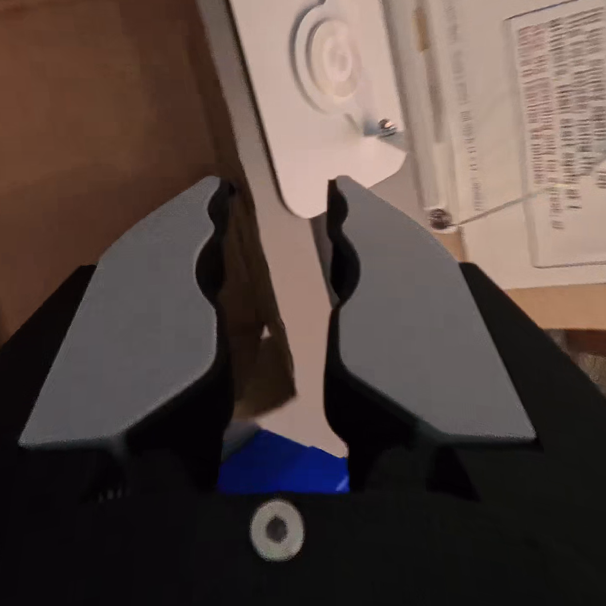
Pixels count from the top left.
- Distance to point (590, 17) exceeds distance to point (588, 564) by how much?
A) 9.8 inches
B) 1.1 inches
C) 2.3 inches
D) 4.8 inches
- D
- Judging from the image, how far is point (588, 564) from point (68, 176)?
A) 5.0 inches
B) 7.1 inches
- B
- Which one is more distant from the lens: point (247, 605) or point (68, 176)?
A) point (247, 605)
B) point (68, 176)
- B
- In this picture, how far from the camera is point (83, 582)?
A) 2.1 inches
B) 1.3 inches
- A
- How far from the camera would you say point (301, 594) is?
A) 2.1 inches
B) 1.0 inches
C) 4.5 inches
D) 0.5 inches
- A
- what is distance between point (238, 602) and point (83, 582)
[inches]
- 0.6 inches.
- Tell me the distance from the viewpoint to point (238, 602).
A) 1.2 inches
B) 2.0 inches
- B
